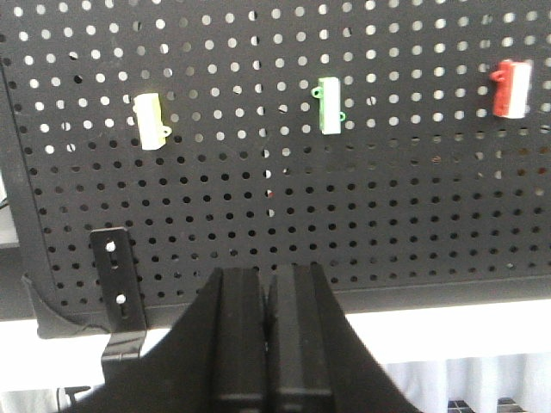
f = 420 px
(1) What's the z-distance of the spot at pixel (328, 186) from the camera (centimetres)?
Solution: 32.4 cm
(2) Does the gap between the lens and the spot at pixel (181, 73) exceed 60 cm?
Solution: No
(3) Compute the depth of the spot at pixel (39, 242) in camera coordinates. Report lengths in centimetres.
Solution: 33.6 cm
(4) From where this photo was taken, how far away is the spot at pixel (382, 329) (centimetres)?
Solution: 34.5 cm
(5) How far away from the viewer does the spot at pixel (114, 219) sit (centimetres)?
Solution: 33.1 cm
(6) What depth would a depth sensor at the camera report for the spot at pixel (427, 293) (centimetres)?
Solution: 34.9 cm
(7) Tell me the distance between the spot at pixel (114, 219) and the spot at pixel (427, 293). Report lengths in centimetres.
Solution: 25.7 cm
